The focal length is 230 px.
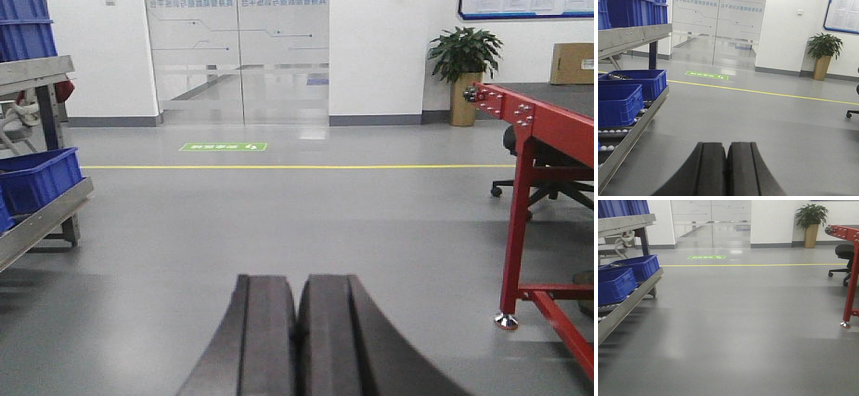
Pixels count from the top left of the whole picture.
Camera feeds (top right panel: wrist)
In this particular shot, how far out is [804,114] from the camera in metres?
2.85

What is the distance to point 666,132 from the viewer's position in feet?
6.58

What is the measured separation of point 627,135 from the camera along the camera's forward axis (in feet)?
3.90

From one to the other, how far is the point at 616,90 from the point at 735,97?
1.80 metres

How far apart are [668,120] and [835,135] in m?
1.71

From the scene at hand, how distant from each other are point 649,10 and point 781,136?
1594 mm

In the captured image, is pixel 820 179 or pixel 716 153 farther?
pixel 820 179

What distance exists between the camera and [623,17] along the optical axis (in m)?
1.13

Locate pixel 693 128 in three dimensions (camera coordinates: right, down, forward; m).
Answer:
(-0.326, 0.286, 2.135)

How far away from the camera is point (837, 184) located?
1650mm

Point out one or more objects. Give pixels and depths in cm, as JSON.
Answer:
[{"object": "steel roller rack", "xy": [630, 139], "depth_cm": 123.3}]

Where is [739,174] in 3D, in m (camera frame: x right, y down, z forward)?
(0.004, 0.030, 0.091)

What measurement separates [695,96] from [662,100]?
108.9cm

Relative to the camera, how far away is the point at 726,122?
7.705ft

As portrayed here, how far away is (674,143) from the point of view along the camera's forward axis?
185.8 cm

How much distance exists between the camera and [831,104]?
337.2cm

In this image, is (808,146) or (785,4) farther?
(785,4)

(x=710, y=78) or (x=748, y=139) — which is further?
(x=710, y=78)
